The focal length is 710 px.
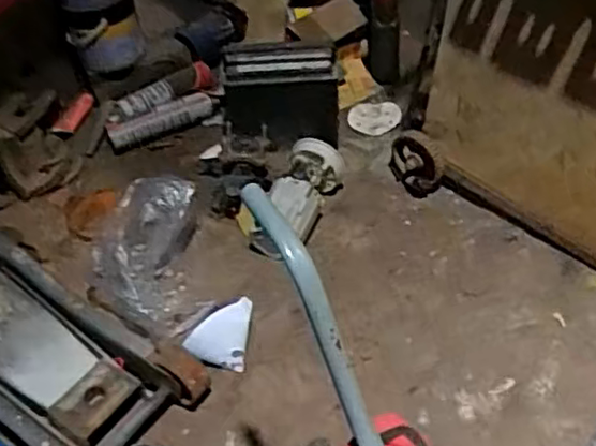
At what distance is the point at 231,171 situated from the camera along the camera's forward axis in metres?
1.465

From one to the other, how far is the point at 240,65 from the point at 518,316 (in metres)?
0.714

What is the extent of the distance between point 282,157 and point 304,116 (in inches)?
3.97

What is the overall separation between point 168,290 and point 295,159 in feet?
1.161

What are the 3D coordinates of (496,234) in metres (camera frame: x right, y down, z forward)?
(0.366, 0.021, 1.302)

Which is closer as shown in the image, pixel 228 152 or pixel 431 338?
pixel 431 338

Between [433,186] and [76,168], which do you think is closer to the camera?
[433,186]

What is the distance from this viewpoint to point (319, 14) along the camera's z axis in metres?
1.609

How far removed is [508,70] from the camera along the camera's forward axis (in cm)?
116.2

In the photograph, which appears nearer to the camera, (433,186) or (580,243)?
(580,243)

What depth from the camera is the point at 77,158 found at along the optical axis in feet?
5.027

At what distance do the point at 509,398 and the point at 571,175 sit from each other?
1.257ft

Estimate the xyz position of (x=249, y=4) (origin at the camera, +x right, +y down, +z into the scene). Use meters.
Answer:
(-0.120, -0.535, 1.721)

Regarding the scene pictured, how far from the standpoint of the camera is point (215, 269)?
1.287 meters

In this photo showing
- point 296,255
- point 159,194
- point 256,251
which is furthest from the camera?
point 256,251

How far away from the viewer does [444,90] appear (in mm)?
1272

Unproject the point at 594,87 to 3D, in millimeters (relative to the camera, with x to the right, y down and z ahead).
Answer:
(450, -206, 1069)

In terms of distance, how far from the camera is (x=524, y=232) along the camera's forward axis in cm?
129.3

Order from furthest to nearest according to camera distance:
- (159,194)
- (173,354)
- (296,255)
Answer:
1. (159,194)
2. (173,354)
3. (296,255)

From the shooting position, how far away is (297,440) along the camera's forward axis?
1.040m

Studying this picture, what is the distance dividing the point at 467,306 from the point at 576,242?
22.1cm

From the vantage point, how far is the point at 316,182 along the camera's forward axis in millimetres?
1379

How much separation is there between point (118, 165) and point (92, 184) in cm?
6.9
